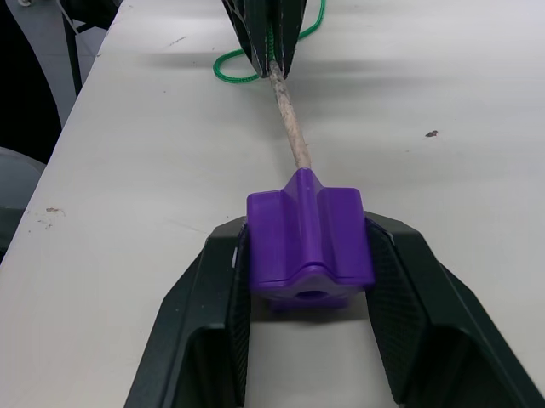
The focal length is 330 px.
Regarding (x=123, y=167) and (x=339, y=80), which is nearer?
(x=123, y=167)

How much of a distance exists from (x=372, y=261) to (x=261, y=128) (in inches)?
3.13

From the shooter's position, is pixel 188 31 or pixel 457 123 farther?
pixel 188 31

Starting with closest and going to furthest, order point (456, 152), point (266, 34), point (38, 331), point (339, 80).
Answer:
point (38, 331) < point (266, 34) < point (456, 152) < point (339, 80)

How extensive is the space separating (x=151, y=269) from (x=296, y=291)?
0.151 feet

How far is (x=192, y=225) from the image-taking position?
0.357 feet

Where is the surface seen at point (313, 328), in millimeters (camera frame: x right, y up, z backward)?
(11, -34, -90)

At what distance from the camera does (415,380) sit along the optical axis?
6.6 centimetres

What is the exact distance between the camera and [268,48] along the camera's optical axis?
11.7 cm

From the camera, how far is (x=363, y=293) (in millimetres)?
97

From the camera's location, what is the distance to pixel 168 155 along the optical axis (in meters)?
0.128

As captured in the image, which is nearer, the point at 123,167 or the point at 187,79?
the point at 123,167

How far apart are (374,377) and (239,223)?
5.1 centimetres

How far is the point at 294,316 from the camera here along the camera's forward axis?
0.301 ft

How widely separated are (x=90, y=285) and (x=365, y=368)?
0.258ft

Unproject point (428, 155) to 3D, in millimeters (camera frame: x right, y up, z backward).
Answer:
(64, 18, -135)

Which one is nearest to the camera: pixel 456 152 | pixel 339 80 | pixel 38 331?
pixel 38 331

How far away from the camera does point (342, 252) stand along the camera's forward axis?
0.081m

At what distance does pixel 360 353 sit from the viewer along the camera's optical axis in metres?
0.086

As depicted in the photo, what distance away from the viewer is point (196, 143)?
13.3cm

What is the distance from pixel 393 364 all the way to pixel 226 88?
0.132 metres

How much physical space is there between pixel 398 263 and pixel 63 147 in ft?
0.424

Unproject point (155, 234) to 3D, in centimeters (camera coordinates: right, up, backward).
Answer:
(-3.7, -1.1, -10.6)
